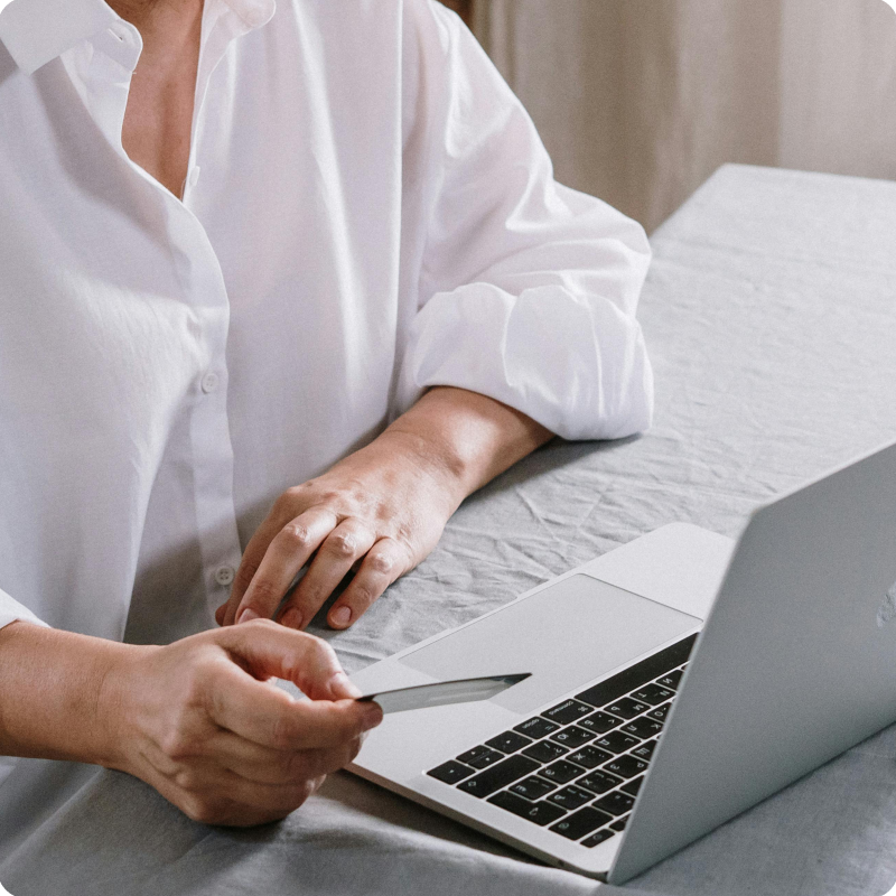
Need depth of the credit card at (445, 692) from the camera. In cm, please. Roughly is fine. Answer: 76
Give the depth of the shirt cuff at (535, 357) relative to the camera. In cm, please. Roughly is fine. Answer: 112
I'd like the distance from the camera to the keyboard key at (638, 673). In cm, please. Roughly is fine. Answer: 84
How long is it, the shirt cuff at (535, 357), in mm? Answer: 156
